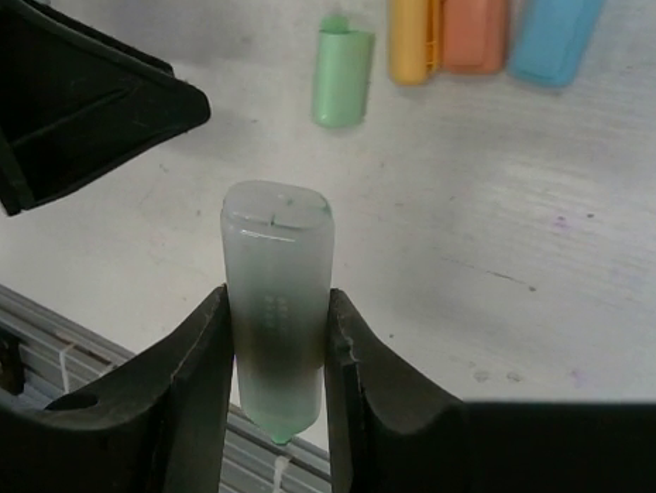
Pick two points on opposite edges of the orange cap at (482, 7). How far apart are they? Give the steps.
Actual span ~ 2.5 cm
Edges: (442, 5), (510, 10)
Span in the image = sqrt((510 - 442)**2 + (10 - 5)**2) = 68 px
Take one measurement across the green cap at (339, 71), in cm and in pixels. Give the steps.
Actual span ~ 2.3 cm
Edges: (316, 69), (368, 75)
Span in the image = sqrt((368 - 316)**2 + (75 - 69)**2) = 52 px
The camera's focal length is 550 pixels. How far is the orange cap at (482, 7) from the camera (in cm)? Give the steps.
Distance from the camera = focal length * actual span / span in the image = 550 * 2.5 / 68 = 20.2 cm
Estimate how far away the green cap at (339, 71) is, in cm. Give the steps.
Distance from the camera = focal length * actual span / span in the image = 550 * 2.3 / 52 = 24.3 cm
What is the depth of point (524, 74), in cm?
19.7
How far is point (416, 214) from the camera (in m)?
0.255
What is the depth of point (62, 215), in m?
0.392
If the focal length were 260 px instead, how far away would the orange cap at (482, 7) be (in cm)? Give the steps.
Distance from the camera = focal length * actual span / span in the image = 260 * 2.5 / 68 = 9.6 cm
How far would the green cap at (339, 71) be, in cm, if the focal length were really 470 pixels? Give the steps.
Distance from the camera = focal length * actual span / span in the image = 470 * 2.3 / 52 = 20.8 cm
